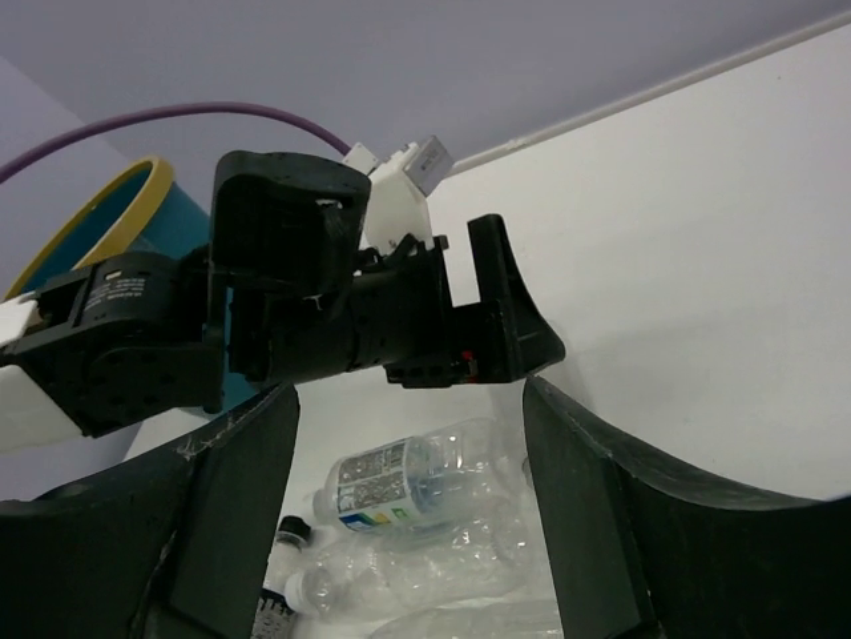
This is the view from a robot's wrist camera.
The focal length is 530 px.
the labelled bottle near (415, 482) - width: 7.1 cm
